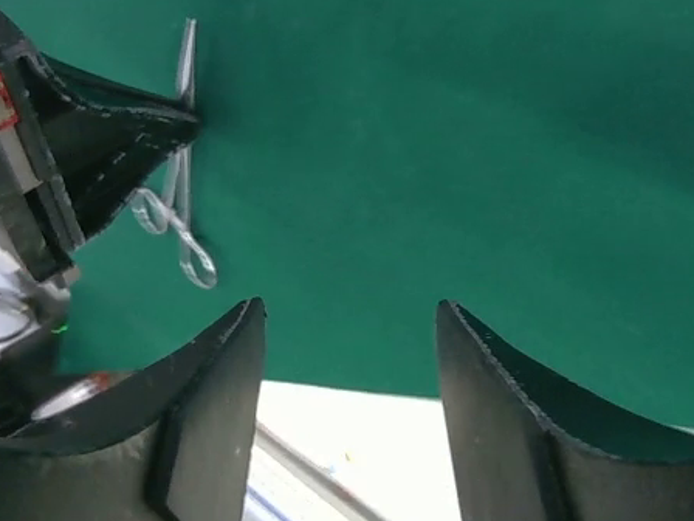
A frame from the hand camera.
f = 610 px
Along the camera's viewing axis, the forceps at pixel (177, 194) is 34 cm out.
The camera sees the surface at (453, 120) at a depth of 21 cm.
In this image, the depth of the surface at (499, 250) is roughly 22 cm.
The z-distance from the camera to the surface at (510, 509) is 8 cm.
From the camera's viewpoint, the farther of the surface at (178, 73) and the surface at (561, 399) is the surface at (178, 73).
